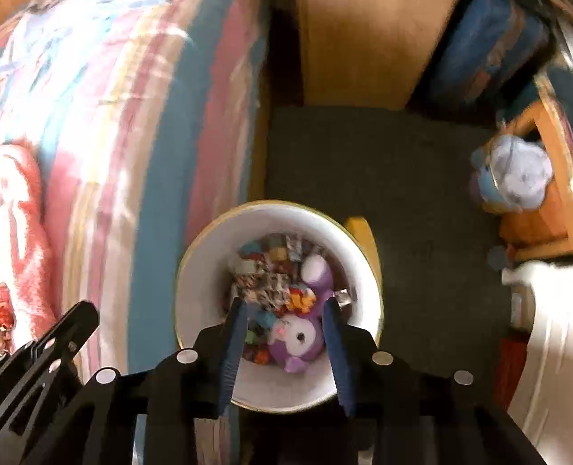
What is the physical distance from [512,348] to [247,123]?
3.352 feet

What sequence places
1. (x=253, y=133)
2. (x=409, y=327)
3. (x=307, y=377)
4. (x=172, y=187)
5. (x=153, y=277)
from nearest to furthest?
(x=153, y=277) < (x=172, y=187) < (x=307, y=377) < (x=253, y=133) < (x=409, y=327)

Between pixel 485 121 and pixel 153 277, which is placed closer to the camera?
pixel 153 277

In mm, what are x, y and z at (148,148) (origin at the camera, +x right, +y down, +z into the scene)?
(-166, -102, 295)

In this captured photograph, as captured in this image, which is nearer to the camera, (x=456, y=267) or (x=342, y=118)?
(x=456, y=267)

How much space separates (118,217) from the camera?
0.271 m

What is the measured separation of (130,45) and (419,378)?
0.500 meters

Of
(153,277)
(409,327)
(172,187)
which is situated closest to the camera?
(153,277)

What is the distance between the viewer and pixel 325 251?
1.369 feet

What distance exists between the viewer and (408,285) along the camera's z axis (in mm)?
745

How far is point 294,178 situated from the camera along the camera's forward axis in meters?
0.828

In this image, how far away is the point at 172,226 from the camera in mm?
312

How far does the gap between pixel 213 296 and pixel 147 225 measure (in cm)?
16.3

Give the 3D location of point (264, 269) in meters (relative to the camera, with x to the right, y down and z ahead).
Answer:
(-0.032, 0.054, 0.411)

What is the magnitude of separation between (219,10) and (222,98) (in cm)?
19.0

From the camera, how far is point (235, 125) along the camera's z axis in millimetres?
473

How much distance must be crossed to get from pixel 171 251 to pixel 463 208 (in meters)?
0.856

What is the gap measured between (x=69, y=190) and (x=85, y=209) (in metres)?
0.047

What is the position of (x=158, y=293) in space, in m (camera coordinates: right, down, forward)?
(-0.148, 0.069, 0.290)

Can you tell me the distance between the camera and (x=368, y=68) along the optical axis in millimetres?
660

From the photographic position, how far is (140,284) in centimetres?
27.6

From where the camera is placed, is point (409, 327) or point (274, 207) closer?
point (274, 207)

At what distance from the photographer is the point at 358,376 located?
7.0cm
